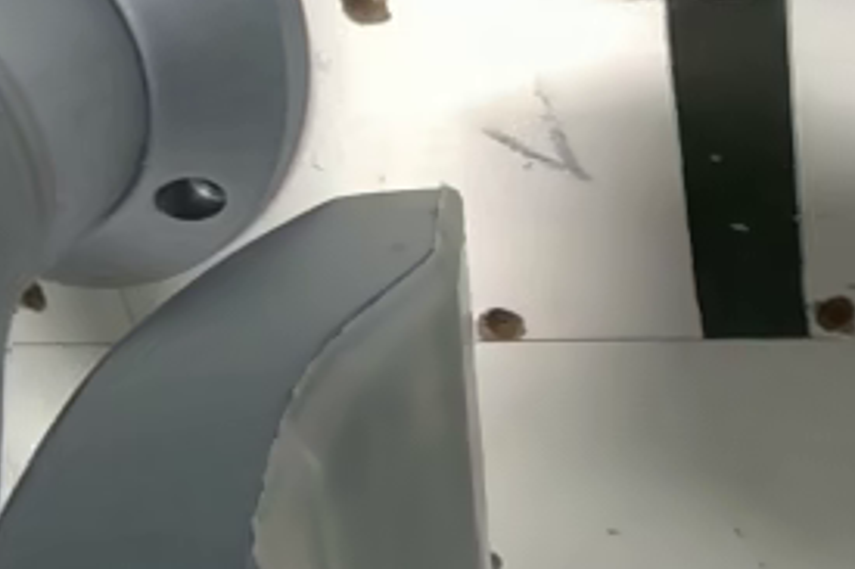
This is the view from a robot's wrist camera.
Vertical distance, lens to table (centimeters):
19.8
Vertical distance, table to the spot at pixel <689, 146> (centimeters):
0.0
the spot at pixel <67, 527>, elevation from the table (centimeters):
14.8
